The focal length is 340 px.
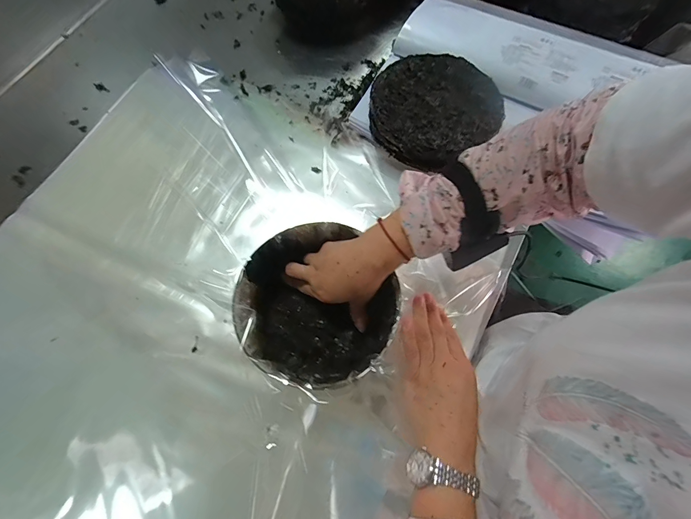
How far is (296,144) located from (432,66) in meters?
0.265

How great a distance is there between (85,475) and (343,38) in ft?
2.914

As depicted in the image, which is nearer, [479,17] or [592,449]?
[592,449]

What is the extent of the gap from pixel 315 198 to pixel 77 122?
0.497 m

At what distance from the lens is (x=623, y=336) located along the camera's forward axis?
208mm

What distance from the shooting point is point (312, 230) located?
0.413 metres

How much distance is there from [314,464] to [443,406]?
22.8 cm

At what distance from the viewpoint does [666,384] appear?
0.178m

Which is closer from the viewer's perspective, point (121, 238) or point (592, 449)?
point (592, 449)

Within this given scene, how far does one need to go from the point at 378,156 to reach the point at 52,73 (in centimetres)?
65.9

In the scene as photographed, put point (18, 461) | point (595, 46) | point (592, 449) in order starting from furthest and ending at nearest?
point (595, 46)
point (18, 461)
point (592, 449)

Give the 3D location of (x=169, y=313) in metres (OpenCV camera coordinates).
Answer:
(-0.257, 0.078, 0.494)

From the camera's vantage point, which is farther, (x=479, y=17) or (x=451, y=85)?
(x=479, y=17)

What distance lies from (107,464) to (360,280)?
411mm

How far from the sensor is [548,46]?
2.041 ft

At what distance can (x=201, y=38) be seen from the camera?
71.8cm

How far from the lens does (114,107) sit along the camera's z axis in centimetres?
62.7

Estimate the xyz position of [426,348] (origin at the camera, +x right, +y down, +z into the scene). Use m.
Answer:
(0.090, 0.100, 0.378)

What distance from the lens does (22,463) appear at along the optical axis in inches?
17.13

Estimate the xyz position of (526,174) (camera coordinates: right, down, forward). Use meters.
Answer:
(0.156, -0.073, 0.291)

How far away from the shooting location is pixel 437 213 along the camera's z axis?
322 millimetres

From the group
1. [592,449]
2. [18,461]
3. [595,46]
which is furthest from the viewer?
[595,46]

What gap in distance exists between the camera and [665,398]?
7.02 inches
